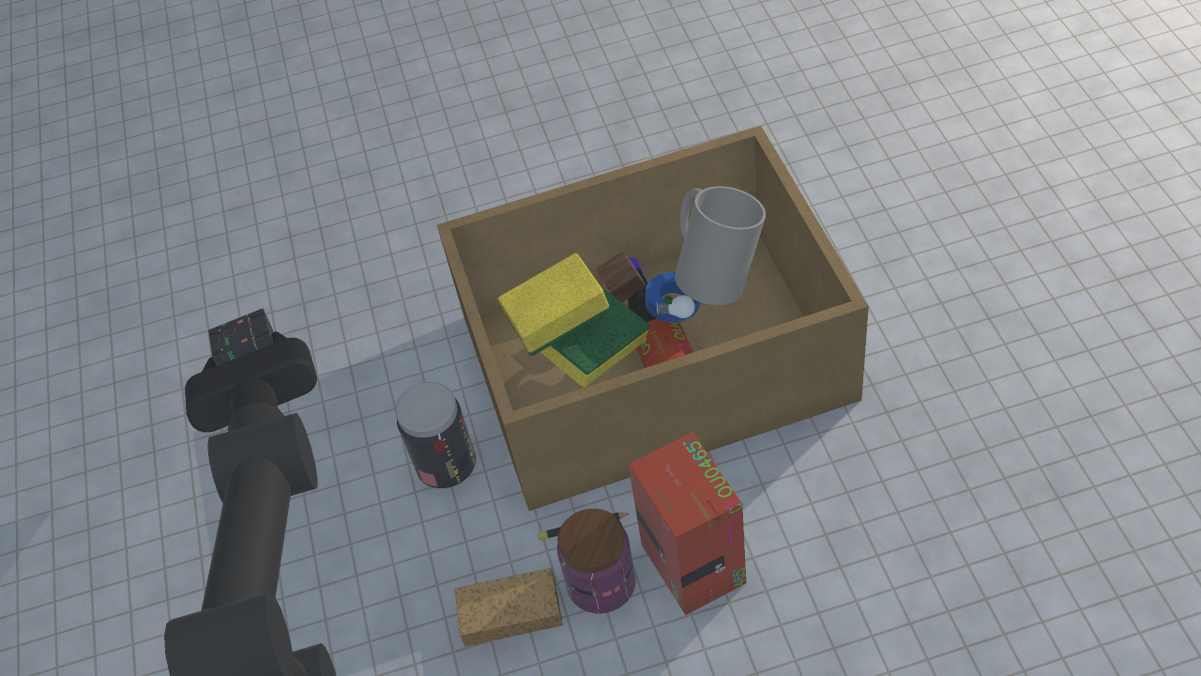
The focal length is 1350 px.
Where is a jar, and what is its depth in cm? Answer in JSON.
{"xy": [435, 435], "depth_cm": 145.2}
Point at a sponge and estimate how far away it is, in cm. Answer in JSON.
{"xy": [599, 343], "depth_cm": 151.2}
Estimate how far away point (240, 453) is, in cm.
119.9
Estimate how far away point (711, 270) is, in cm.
150.3
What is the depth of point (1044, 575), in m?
1.389
